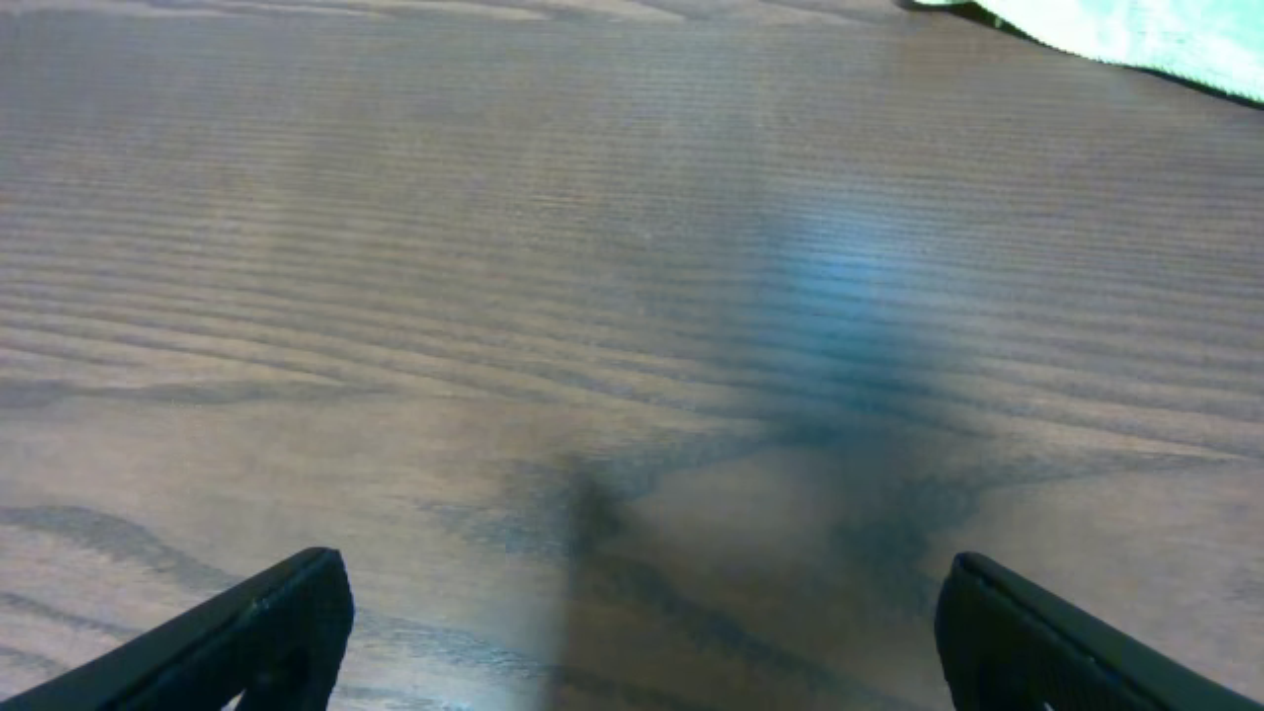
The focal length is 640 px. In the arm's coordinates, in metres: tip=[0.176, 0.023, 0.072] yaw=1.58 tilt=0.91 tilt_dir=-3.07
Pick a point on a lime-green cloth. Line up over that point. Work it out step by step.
Lime-green cloth: at (1182, 38)
Going straight down, the gripper lands at: (655, 621)
Gap right in the picture ~ 0.203 m
Gap up in the picture ~ 0.207 m
Picture right, in the arm's axes = (cos(yaw), sin(yaw)) = (cos(1.58), sin(1.58)) = (-0.009, 1.000)
Picture up, in the arm's axes = (-sin(yaw), cos(yaw)) = (-1.000, -0.009)
Move = gap right * picture right + gap up * picture up = 0.203 * (-0.009, 1.000) + 0.207 * (-1.000, -0.009) = (-0.209, 0.201) m
Target = tip + move = (0.176, 0.023) + (-0.209, 0.201) = (-0.033, 0.224) m
Distance to move = sqrt((-0.209)**2 + 0.201**2) = 0.290 m
Lined up to begin with (within 0.02 m)? 0.290 >= 0.02, so no
